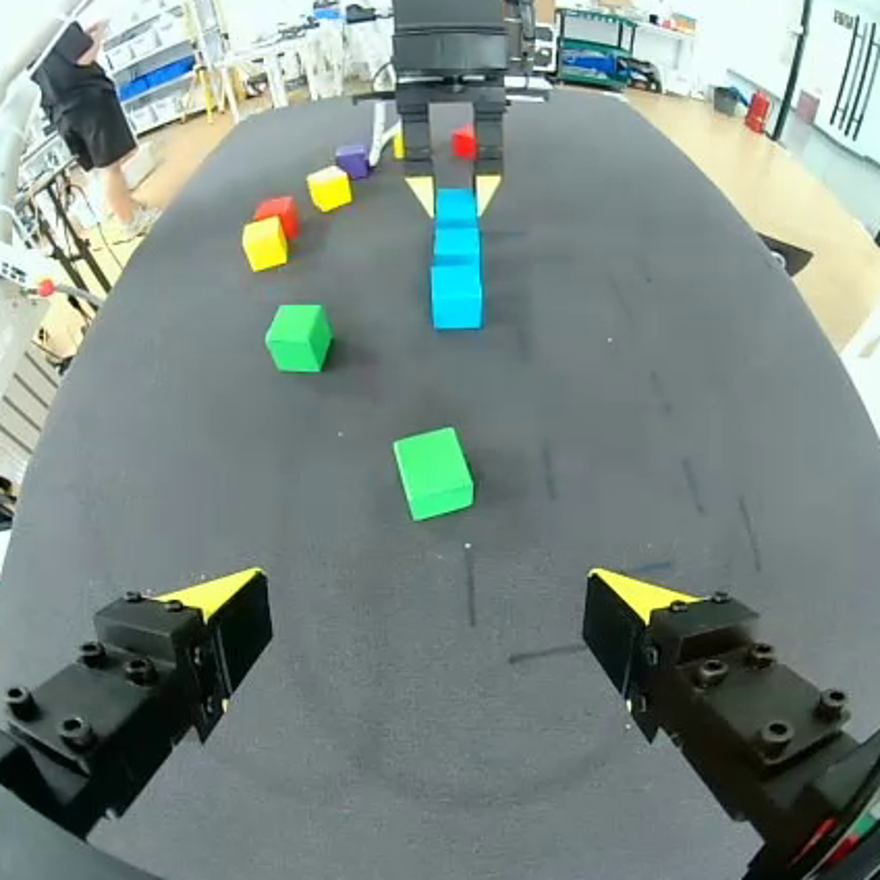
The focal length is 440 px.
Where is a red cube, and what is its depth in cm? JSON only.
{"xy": [279, 208], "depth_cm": 32.6}
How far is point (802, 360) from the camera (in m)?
0.263
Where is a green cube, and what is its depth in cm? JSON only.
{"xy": [432, 463], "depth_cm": 19.7}
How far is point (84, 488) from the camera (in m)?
0.224
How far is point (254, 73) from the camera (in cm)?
269.8
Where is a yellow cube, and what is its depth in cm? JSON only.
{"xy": [331, 187], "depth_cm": 35.3}
